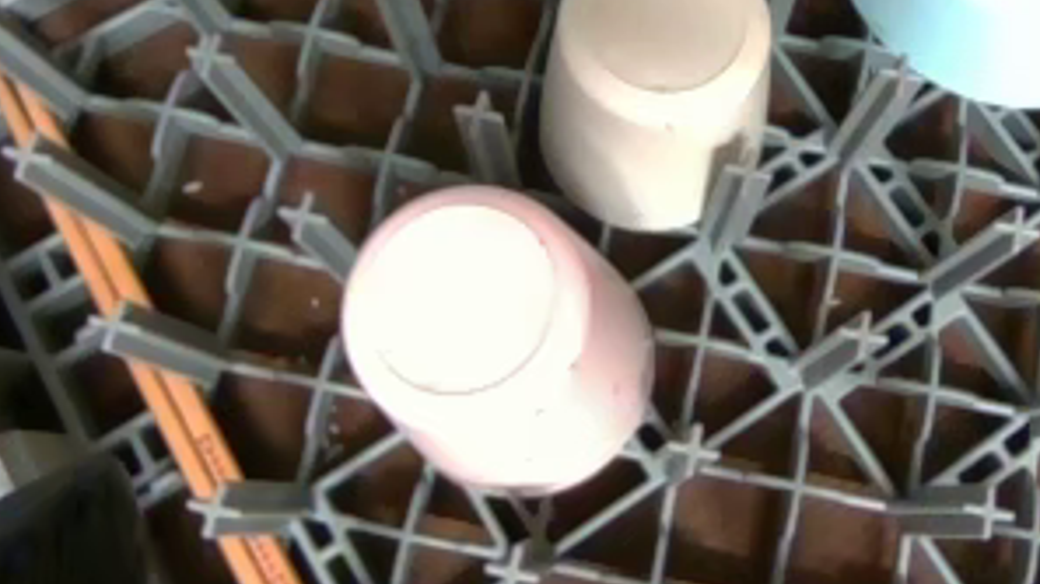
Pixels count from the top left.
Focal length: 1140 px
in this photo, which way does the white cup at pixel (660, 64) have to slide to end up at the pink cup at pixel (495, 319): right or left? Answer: left
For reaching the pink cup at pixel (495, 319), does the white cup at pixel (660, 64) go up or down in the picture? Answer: down
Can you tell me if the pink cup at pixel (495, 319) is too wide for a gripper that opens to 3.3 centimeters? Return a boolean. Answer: true
